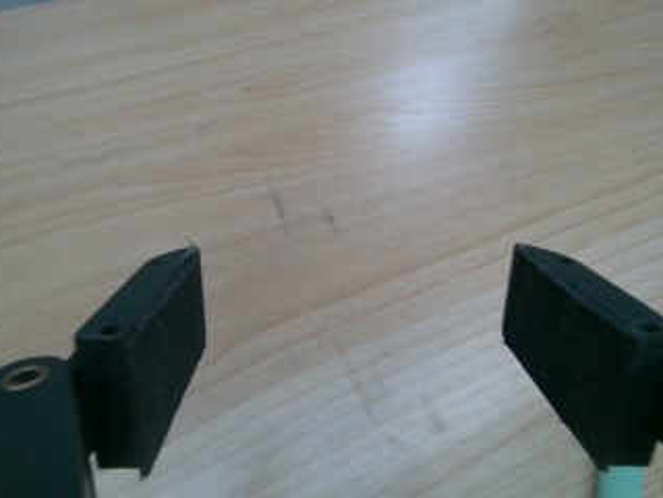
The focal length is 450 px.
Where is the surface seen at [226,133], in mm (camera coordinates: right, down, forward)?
(-60, -65, 253)

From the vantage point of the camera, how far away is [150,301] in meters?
0.074

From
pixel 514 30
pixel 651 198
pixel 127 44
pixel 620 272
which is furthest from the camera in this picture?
pixel 514 30

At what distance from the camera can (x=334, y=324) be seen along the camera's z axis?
181 millimetres

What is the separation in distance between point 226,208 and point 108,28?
212mm

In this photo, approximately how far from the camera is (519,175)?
9.39 inches

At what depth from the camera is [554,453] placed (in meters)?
0.155

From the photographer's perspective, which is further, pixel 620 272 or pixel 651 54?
pixel 651 54

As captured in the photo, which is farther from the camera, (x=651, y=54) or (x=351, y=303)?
(x=651, y=54)

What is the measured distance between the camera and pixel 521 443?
6.15 inches

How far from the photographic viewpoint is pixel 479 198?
22.7cm

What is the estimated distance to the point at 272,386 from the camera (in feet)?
0.539

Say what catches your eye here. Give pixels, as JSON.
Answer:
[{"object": "green handle", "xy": [618, 484]}]

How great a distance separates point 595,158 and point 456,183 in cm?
8.1

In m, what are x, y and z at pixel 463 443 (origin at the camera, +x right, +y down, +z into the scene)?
(0.045, 0.066, 0.155)

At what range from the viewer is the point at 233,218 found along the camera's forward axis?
214 mm

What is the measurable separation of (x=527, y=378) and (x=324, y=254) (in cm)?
9.5
